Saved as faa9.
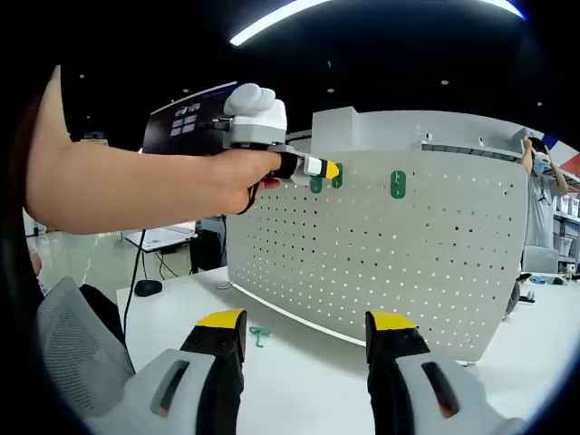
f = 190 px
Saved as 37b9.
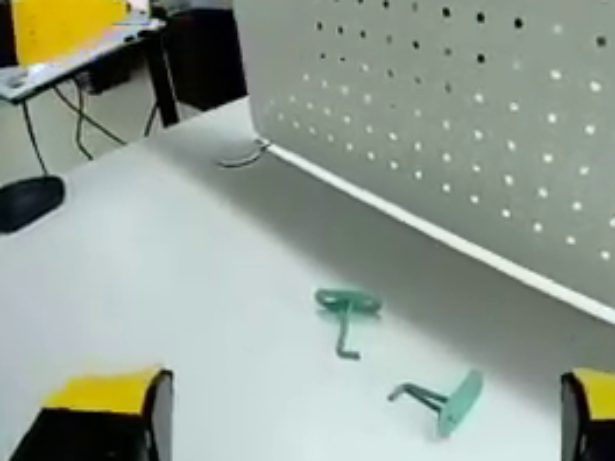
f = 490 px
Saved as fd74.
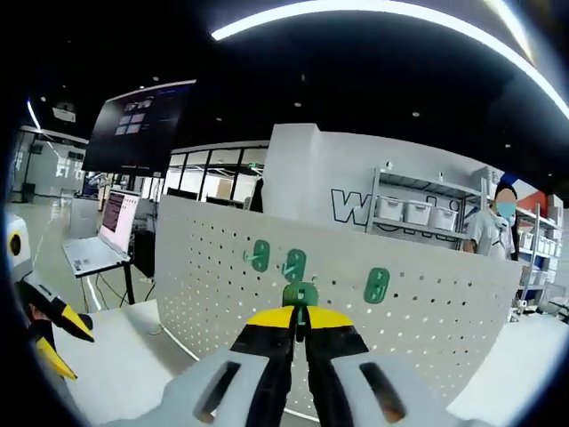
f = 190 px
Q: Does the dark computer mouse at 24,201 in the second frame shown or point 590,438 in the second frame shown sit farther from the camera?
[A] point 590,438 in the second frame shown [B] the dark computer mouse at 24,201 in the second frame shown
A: B
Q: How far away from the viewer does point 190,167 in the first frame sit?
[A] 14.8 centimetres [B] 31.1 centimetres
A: A
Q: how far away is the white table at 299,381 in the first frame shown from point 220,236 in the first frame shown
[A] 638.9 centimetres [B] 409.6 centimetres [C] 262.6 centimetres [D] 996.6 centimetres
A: C
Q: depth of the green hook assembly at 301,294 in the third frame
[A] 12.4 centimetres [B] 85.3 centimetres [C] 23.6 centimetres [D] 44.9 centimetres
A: A
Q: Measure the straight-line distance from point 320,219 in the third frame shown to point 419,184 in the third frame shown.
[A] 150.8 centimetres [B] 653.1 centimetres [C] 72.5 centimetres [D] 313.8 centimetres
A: A
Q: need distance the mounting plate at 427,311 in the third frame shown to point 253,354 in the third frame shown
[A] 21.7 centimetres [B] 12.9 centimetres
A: A
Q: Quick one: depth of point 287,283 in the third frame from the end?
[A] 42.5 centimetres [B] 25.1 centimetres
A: A
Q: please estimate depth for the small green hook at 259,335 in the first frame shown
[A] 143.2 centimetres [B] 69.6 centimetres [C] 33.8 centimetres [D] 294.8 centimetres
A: C
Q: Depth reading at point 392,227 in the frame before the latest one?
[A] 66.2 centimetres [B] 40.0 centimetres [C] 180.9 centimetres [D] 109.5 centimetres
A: B
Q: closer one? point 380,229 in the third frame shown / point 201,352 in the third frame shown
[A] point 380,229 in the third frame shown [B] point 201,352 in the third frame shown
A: B
